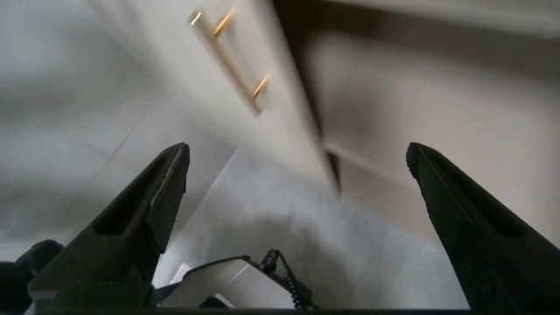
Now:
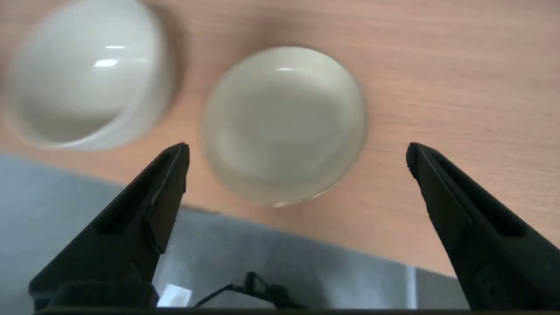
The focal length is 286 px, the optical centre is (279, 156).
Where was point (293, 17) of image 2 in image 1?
out of view
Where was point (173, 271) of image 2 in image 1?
[195, 230]
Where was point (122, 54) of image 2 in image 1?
out of view
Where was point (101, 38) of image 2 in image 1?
out of view
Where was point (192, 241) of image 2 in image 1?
[223, 204]
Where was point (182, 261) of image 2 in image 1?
[207, 221]
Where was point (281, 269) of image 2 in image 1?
[310, 265]
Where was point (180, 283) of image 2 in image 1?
[198, 244]
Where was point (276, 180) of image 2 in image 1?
out of view
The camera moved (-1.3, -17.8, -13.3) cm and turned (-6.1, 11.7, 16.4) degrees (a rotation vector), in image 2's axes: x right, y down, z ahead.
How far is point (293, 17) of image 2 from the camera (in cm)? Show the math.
Match in image 1: out of view, so can't triangulate
Depth ≈ 32.4 cm
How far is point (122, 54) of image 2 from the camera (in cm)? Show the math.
Match in image 1: out of view, so can't triangulate
Depth ≈ 32.4 cm
